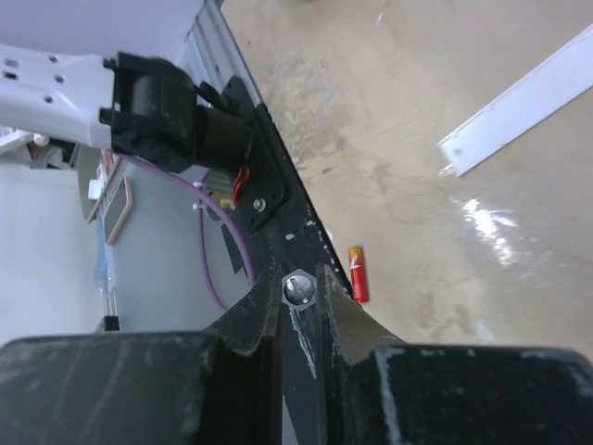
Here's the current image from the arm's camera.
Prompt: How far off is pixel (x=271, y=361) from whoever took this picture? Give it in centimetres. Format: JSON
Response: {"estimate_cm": 8.4}

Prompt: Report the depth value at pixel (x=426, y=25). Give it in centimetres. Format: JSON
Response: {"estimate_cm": 26.5}

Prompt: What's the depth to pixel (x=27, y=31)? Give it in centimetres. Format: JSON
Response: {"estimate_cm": 49.7}

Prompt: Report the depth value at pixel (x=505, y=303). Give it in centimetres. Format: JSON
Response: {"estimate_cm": 20.8}

